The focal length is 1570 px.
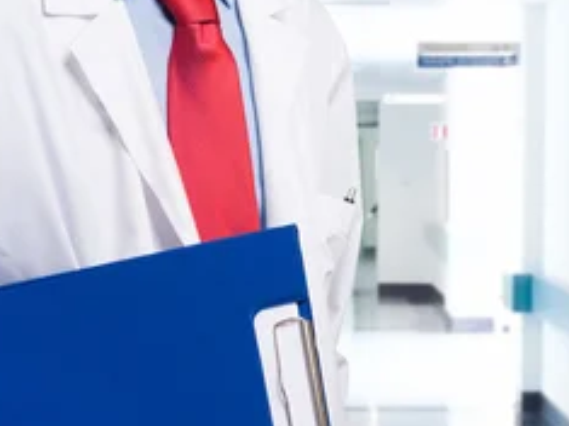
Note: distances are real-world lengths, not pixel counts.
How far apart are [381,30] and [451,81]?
4.60 metres

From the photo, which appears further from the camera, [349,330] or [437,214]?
[437,214]

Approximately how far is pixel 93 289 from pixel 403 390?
11.5m

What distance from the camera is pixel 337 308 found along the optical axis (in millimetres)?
1555

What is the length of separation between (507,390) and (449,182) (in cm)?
675

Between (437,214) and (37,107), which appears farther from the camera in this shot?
(437,214)

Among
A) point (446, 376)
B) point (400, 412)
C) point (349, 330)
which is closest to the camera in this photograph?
point (400, 412)

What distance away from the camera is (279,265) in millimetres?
1159

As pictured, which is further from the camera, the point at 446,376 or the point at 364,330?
the point at 364,330

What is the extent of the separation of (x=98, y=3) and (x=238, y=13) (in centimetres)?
20

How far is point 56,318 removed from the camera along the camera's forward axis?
1.19 meters

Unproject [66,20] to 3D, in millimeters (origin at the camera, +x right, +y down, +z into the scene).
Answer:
(-173, -153, 1283)

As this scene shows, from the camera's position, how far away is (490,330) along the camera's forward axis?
18.1m

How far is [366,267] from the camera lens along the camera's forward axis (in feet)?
102

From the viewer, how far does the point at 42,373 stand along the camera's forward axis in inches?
47.4

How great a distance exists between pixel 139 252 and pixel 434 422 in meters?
9.80

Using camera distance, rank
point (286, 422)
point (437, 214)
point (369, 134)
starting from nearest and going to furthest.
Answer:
point (286, 422), point (437, 214), point (369, 134)

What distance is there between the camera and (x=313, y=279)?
4.61 feet

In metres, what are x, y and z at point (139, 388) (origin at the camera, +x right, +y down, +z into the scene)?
(-0.11, 0.13, 1.20)

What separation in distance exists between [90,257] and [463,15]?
1131 cm

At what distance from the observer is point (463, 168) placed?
717 inches

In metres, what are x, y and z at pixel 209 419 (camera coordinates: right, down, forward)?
(-0.06, 0.15, 1.18)

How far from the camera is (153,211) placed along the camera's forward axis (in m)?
1.28
